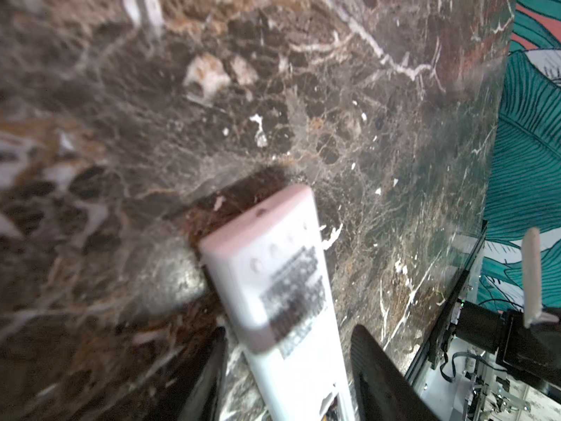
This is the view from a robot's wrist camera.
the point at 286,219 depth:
3.5 inches
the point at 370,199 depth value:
6.5 inches
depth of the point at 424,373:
14.5 inches
